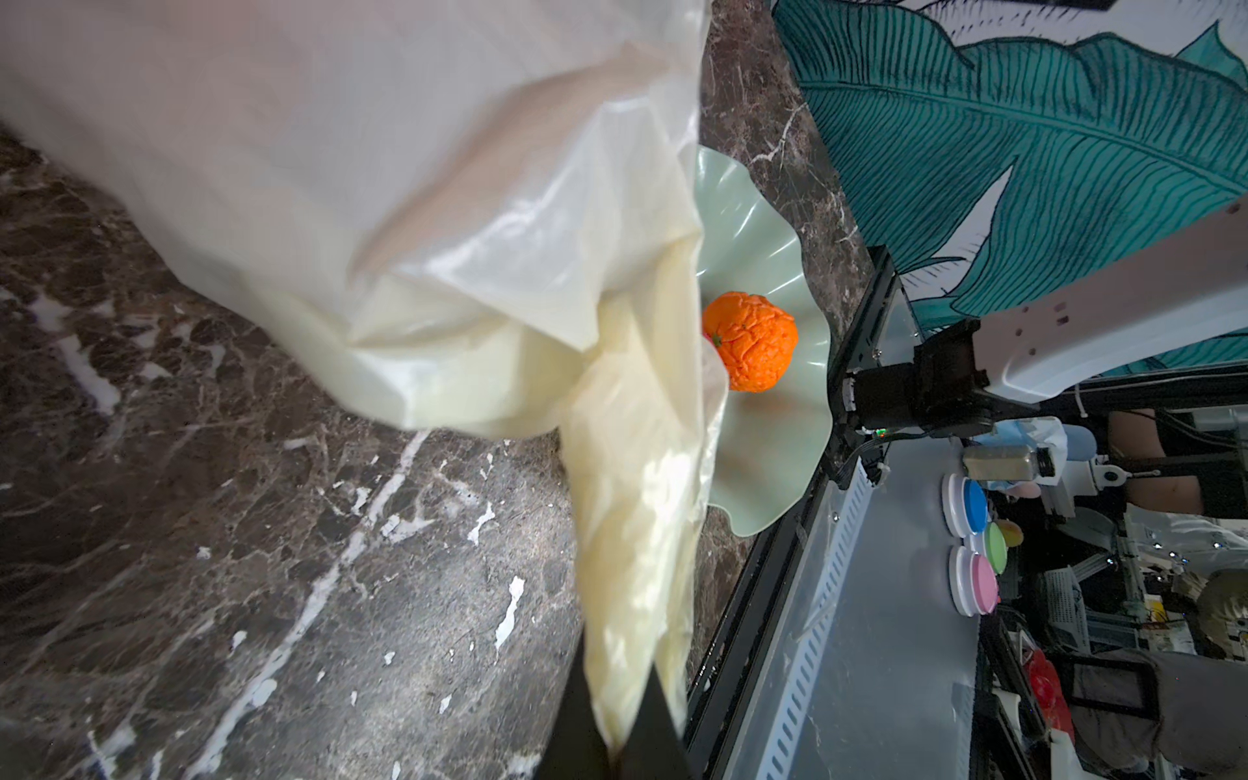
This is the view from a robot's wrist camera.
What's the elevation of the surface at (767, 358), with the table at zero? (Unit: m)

0.061 m

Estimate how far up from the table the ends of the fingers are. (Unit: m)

0.134 m

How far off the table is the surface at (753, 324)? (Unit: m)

0.059 m

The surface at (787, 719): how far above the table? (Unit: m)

0.000 m

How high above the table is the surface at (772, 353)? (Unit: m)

0.064 m

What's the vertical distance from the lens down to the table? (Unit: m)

0.215 m

